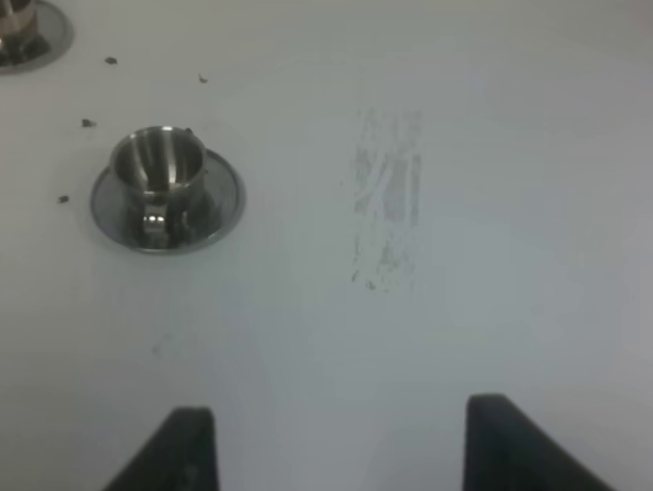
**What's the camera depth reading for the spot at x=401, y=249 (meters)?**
About 0.45 m.

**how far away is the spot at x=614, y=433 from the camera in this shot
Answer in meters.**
About 0.38 m.

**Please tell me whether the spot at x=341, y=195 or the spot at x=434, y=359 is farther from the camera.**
The spot at x=341, y=195.

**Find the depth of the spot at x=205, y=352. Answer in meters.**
About 0.40 m.

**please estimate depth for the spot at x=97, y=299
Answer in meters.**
About 0.42 m.

